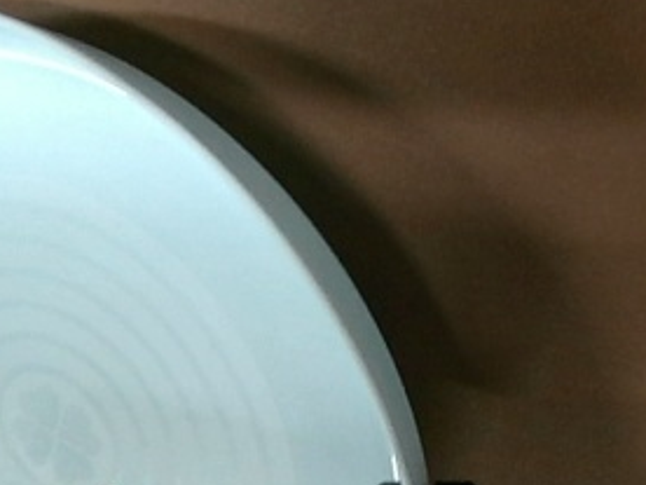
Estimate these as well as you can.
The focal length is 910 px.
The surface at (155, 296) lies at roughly 18.2 centimetres from the camera.
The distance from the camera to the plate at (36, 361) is 20.6 centimetres.
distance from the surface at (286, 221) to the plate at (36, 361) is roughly 8.2 centimetres
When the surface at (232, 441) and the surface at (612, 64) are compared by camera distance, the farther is the surface at (232, 441).
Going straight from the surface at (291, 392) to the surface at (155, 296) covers 3.2 centimetres.
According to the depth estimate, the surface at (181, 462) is 19.7 centimetres from the camera.
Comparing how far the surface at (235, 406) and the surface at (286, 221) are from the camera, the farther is the surface at (235, 406).
